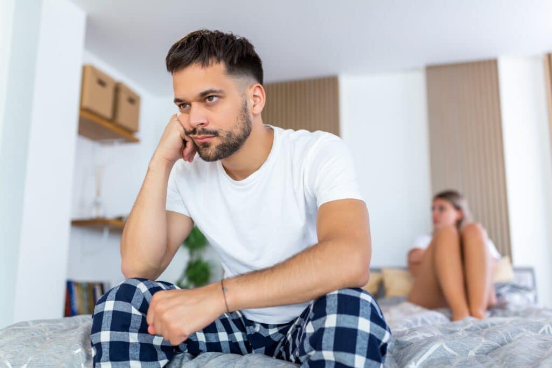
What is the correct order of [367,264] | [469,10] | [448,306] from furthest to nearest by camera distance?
[469,10] > [448,306] > [367,264]

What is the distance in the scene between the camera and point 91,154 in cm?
467

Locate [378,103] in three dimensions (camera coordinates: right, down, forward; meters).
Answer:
(0.98, -0.77, 4.95)

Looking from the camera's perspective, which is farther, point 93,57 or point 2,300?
point 93,57

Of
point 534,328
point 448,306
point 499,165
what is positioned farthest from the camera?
point 499,165

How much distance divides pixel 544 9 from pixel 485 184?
58.1 inches

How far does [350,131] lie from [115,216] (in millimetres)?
2417

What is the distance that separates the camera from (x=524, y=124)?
15.1 feet

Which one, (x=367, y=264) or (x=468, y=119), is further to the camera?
(x=468, y=119)

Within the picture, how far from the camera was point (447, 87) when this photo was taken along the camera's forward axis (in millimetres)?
4715

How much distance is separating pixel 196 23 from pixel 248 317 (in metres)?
3.07

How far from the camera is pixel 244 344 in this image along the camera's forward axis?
1.39 meters

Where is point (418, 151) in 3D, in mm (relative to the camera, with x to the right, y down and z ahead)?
(1316, -299, 4777)

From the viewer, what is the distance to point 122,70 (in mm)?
4895

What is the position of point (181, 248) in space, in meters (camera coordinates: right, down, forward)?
(-0.98, 0.67, 5.37)

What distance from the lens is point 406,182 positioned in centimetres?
475

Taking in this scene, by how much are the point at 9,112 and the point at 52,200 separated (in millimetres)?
667

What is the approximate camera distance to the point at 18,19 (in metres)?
3.01

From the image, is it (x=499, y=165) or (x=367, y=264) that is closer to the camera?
(x=367, y=264)

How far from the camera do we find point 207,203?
1535 millimetres

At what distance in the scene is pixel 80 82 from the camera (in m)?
3.73

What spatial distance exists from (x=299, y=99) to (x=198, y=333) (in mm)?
3953

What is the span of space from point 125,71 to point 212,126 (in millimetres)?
3783
